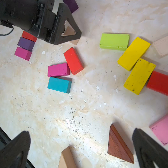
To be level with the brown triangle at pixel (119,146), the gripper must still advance 4.9 cm.
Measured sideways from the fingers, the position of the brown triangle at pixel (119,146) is 6.4 cm to the right.
